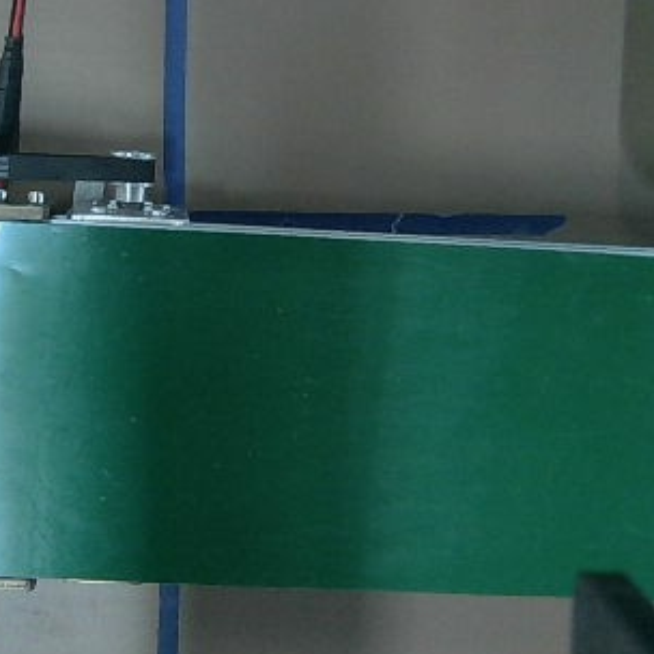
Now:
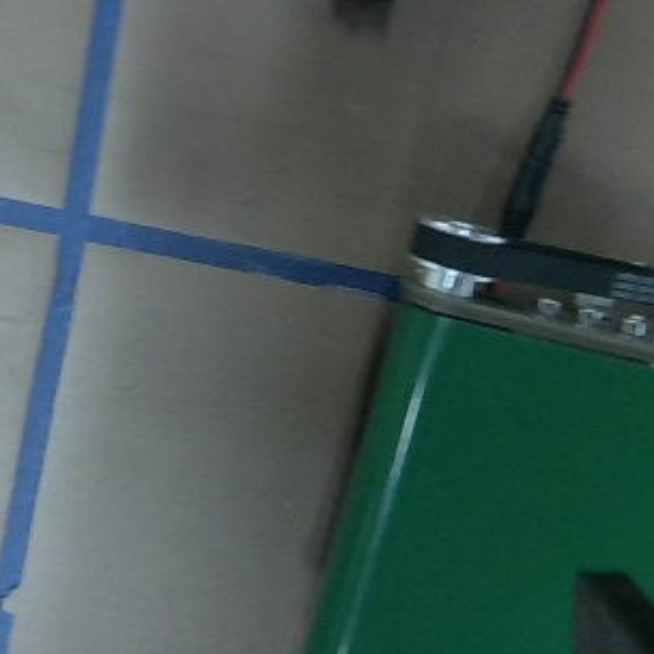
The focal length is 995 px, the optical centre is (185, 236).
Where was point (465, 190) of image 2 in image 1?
out of view
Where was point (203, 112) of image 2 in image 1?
out of view
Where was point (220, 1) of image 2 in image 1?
out of view
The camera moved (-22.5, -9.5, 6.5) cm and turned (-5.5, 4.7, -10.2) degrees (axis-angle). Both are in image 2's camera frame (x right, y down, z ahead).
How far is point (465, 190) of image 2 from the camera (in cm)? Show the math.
Match in image 1: out of view, so can't triangulate
Estimated depth ≈ 36.2 cm
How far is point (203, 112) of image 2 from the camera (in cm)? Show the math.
Match in image 1: out of view, so can't triangulate
Estimated depth ≈ 35.0 cm
